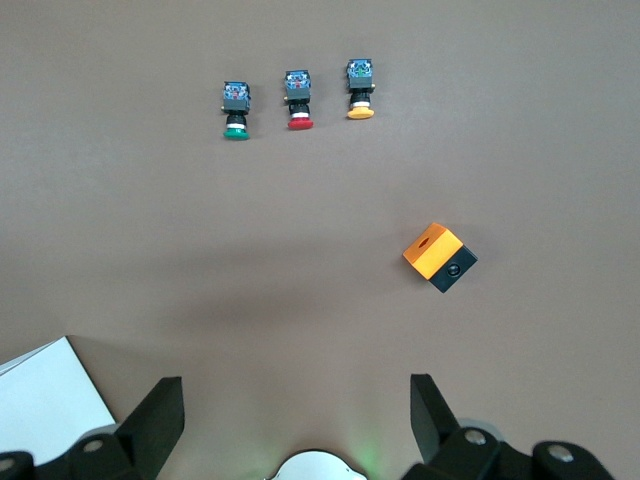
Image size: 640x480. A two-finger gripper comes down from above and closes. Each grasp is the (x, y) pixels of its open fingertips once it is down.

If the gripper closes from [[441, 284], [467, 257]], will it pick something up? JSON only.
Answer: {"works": false, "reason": "too_narrow"}

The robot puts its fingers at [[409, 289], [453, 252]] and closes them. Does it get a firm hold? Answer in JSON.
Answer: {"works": false, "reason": "finger_hits_object"}

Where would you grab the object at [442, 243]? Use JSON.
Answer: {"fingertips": [[419, 278], [460, 235]]}

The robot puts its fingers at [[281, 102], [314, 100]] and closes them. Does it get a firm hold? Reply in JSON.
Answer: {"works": true}

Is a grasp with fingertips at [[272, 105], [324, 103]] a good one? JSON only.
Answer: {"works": true}

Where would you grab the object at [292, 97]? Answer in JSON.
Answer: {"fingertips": [[279, 102], [316, 100]]}

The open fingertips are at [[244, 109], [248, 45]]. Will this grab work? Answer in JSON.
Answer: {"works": false, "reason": "finger_hits_object"}

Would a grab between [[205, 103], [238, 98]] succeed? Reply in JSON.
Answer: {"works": false, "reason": "finger_hits_object"}

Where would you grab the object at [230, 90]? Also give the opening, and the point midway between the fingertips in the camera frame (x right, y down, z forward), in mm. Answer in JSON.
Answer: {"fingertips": [[220, 110], [257, 113]], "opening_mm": 56, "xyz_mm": [-125, -195, 581]}

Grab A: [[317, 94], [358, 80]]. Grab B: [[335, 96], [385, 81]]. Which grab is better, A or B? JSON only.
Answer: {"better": "B", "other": "finger_hits_object"}

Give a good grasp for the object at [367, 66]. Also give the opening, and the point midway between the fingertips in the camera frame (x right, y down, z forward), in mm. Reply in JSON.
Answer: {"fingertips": [[341, 91], [380, 90]], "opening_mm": 58, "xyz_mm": [57, -224, 574]}

